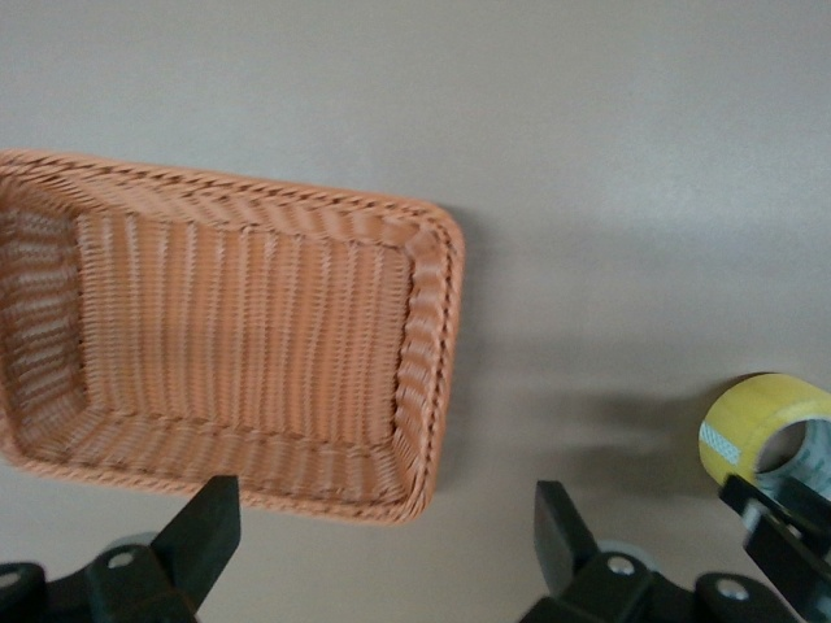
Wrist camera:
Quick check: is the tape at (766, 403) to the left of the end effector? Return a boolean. false
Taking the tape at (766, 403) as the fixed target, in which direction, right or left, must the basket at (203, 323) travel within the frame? right
